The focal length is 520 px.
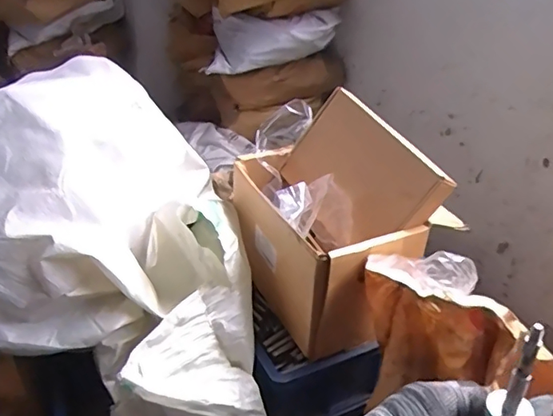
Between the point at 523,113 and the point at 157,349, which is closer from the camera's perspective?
the point at 157,349

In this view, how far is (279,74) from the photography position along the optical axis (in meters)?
1.495

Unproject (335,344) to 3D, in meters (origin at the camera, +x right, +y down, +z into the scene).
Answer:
(0.091, 0.212, 0.813)

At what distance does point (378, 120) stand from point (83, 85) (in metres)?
0.524

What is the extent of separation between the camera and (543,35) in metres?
1.043

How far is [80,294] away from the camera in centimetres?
74.7

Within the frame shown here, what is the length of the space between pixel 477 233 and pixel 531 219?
156 millimetres

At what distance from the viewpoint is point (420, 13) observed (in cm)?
130.8

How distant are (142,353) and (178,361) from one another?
0.174 feet

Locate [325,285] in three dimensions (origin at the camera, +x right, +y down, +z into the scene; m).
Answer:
(0.066, 0.104, 0.703)

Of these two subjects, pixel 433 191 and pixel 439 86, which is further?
pixel 439 86

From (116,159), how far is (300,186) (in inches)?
13.39

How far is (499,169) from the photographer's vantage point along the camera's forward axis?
1.219m

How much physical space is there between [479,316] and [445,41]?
2.661ft

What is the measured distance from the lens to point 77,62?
1.003 m

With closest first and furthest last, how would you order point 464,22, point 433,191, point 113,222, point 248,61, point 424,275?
point 424,275, point 433,191, point 113,222, point 464,22, point 248,61

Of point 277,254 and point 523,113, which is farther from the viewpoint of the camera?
point 523,113

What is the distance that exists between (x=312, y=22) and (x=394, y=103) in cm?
32.1

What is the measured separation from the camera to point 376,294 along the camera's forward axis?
709 mm

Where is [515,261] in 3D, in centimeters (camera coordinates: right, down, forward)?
(55.6, 12.4, 122.0)

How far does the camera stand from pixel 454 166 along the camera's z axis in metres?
1.316

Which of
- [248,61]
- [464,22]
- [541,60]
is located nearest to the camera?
[541,60]

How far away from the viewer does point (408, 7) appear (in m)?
1.332
